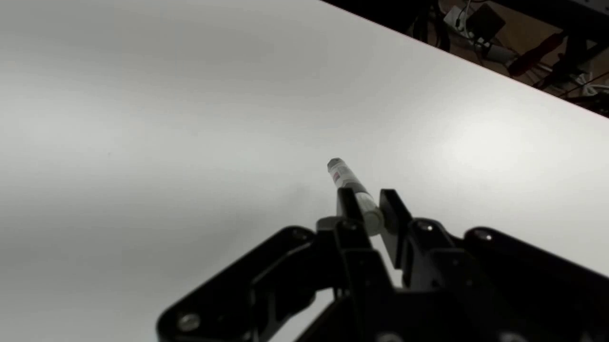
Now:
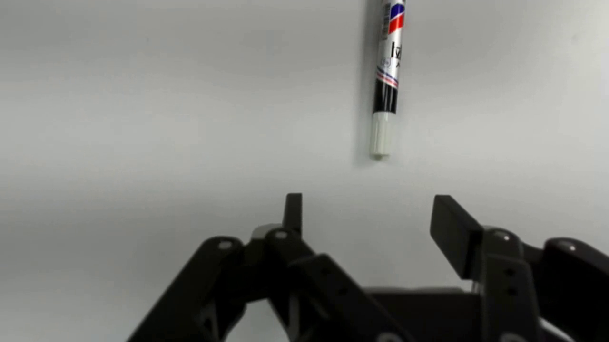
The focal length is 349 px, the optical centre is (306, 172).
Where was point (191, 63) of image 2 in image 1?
[147, 175]
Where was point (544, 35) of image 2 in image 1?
[390, 175]
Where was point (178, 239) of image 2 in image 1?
[119, 320]
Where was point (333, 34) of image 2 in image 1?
[257, 163]
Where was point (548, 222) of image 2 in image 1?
hidden
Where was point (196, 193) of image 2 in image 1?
[140, 280]
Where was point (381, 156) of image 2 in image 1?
hidden
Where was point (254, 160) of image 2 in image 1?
[192, 253]
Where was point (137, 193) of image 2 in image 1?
[85, 280]
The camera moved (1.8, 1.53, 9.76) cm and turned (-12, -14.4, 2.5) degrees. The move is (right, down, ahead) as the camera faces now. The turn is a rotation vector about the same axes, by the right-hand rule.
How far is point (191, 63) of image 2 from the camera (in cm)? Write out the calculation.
Same point in image 1: (147, 175)
Lens distortion: small
Corrected for the turn = (147, 175) rotated by (12, 14.4, -2.5) degrees = (241, 108)
Disparity in x = 241 - 191 = 50 px
Pixels from centre = 241 - 306 = -65 px
Depth = (focal length · move right - pixels from centre · move ahead) / disparity = (349 · 1.8 - (-65) · 9.76) / 50 = (628.2 - (-634.4)) / 50 = 1262.6 / 50 = 25.3 cm
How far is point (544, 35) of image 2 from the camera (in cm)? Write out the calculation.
Same point in image 1: (390, 175)
Lens distortion: small
Corrected for the turn = (390, 175) rotated by (12, 14.4, -2.5) degrees = (493, 91)
Disparity in y = 91 - 35 = 56 px
Pixels from centre = 91 - 172 = -81 px
Depth = (focal length · move down - pixels from centre · move ahead) / disparity = (349 · 1.53 - (-81) · 9.76) / 56 = (533.97 - (-790.56)) / 56 = 1324.53 / 56 = 23.7 cm
